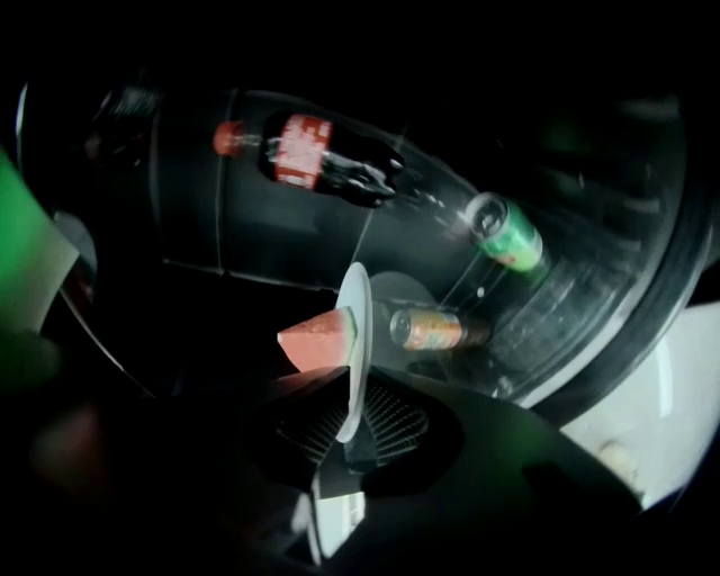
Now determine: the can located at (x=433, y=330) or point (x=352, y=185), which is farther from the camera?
The can located at (x=433, y=330)

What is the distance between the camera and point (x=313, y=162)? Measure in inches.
4.3 inches

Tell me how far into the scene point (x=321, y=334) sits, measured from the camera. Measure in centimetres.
13.2 centimetres

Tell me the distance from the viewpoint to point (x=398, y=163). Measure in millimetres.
126 millimetres

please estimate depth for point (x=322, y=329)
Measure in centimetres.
13.4 centimetres

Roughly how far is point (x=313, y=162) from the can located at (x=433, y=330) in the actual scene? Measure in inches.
10.0 inches

